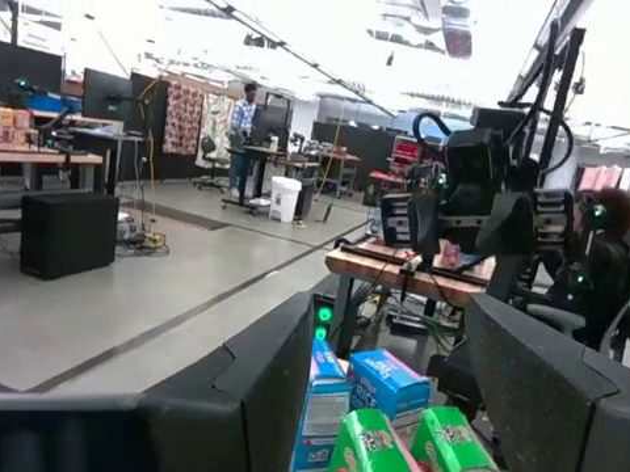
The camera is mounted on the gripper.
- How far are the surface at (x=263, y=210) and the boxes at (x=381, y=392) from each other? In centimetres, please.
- 541.1 centimetres
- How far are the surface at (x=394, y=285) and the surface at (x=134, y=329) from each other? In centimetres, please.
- 164.8 centimetres
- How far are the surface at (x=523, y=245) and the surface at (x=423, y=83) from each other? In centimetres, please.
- 518.1 centimetres
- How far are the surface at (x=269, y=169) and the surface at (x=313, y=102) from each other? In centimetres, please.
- 102.6 centimetres
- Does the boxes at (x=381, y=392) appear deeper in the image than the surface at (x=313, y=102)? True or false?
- False
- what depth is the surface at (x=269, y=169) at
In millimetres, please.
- 5668 millimetres
